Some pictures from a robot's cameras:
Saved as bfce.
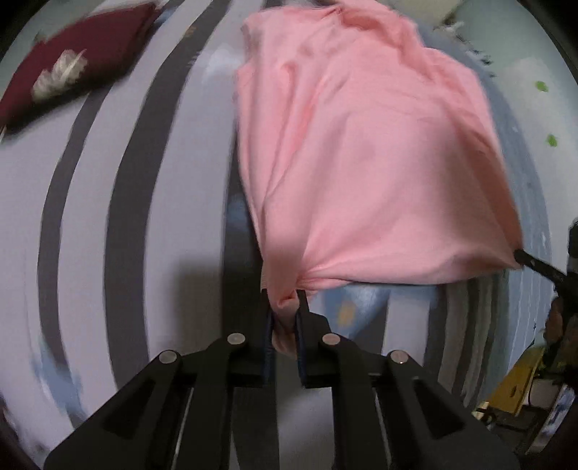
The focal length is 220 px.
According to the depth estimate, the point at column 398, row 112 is 0.166m from the camera.
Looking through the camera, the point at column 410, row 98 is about 0.176m away.
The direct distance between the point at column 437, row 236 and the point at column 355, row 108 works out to 0.127m.
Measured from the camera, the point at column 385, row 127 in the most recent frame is 0.159m away.
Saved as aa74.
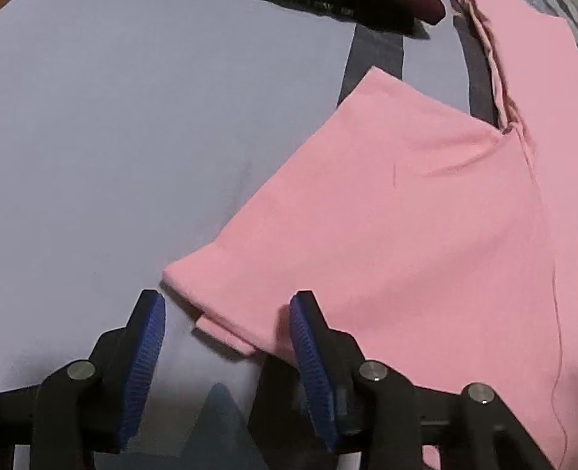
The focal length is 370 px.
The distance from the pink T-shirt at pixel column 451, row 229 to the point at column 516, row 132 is 0.124m.
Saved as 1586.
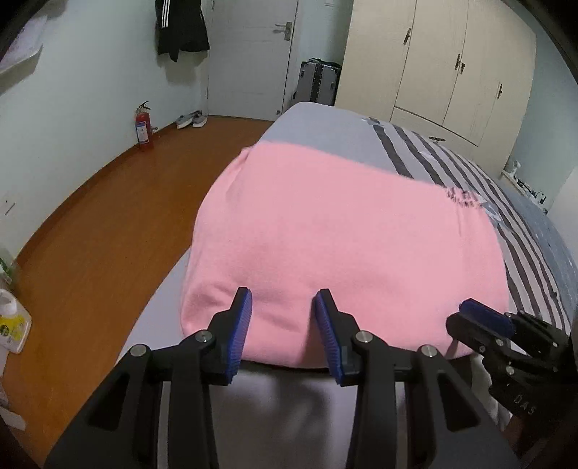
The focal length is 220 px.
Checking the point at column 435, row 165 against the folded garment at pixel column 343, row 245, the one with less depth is the folded garment at pixel column 343, row 245.
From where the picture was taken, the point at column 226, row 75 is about 1.705m away.
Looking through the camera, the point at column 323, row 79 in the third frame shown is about 1.264m away.
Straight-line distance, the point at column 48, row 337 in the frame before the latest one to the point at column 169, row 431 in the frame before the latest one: 0.064m.
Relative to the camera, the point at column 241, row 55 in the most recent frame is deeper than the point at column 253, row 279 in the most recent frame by 1.408m.
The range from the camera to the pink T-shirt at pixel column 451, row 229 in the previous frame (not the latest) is 0.176m.
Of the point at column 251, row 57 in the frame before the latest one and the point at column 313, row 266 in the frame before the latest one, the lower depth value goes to the point at column 313, row 266 in the frame before the latest one.
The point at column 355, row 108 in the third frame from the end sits 0.157m from the camera.
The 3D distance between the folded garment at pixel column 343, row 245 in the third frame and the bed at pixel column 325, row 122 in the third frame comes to 0.579m.
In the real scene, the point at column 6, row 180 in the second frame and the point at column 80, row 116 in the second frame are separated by 0.053m, point to point.
